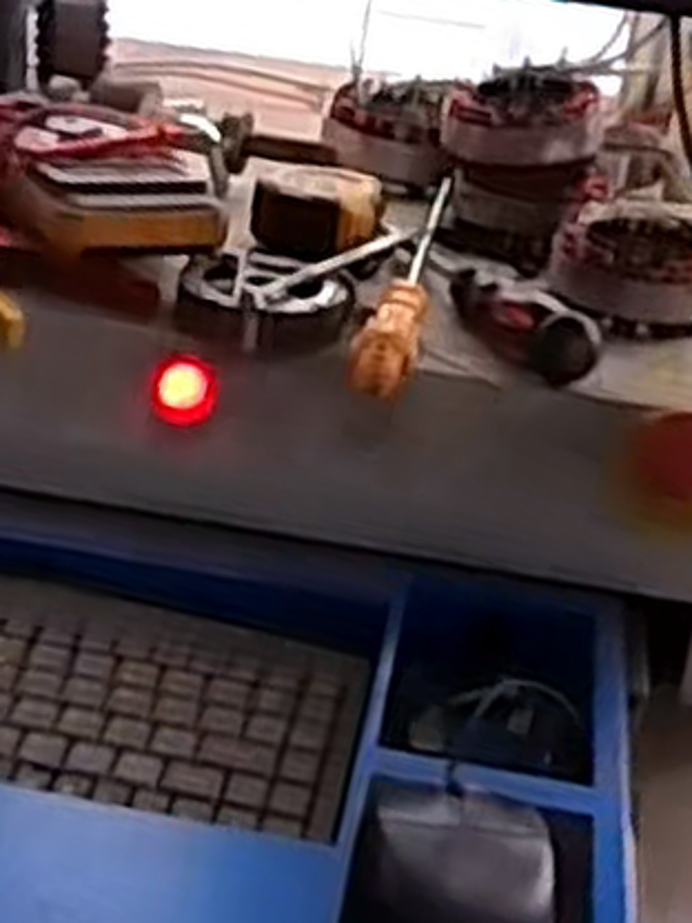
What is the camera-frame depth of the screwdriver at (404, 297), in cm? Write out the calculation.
Edges: (442, 179), (400, 388)
True span across the line of sight: about 10.6 cm
Apparent span = sqrt((442 - 400)^2 + (388 - 179)^2) = 213 px
Focal length: about 1660 px
Depth = focal length * true span / apparent span = 1660 * 10.6 / 213 = 82.6 cm
